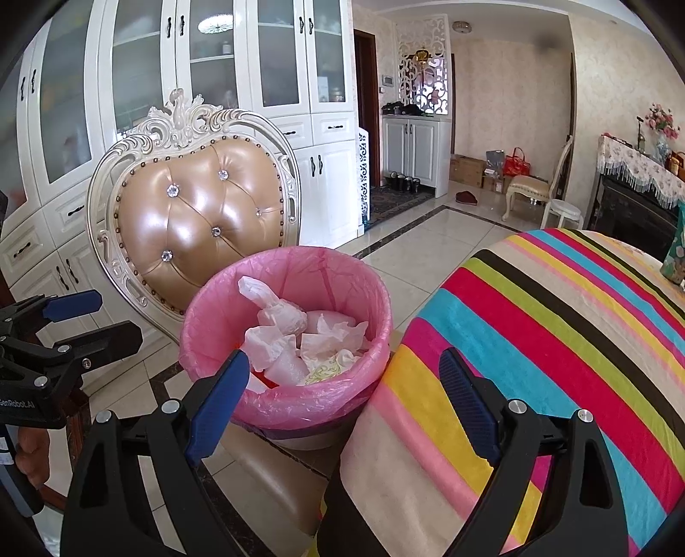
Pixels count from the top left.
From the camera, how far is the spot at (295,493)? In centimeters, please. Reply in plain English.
Looking through the camera, the spot at (295,493) is about 37.1 cm away.
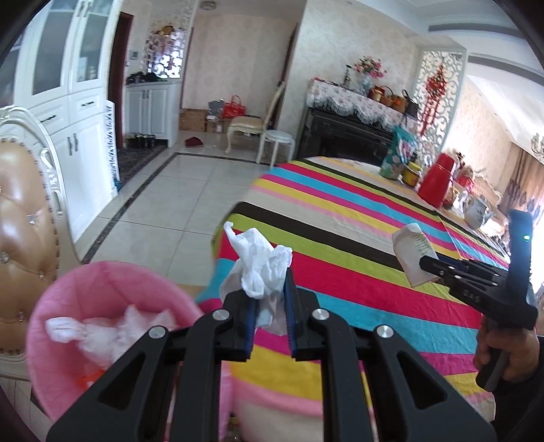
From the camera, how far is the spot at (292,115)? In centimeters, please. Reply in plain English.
Looking through the camera, the spot at (292,115) is about 242.6 cm away.
